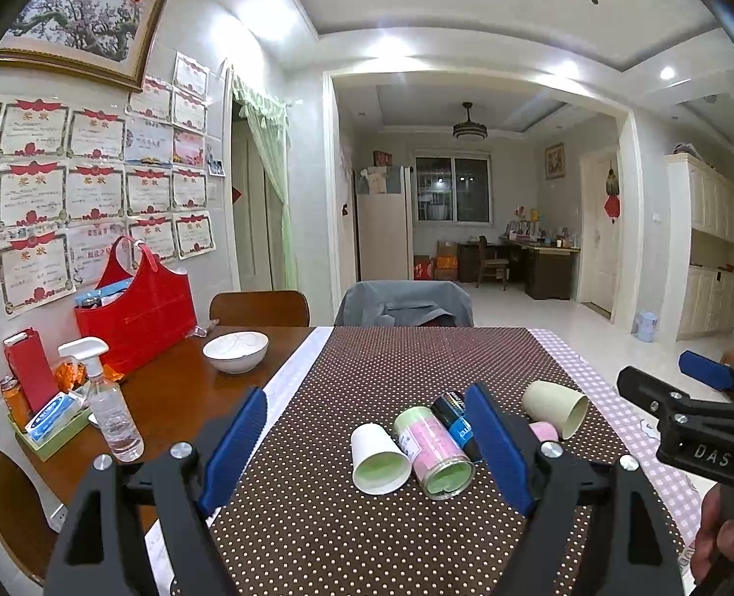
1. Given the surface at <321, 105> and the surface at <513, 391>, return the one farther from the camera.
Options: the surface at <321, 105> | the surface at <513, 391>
the surface at <321, 105>
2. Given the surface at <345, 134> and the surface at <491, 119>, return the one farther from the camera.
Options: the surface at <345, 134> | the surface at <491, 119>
the surface at <491, 119>
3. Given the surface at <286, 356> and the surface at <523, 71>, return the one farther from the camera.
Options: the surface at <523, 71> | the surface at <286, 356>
the surface at <523, 71>
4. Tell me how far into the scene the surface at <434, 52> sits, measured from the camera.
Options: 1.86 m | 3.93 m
1.86 m
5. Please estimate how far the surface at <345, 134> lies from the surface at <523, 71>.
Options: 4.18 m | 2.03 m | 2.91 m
2.03 m
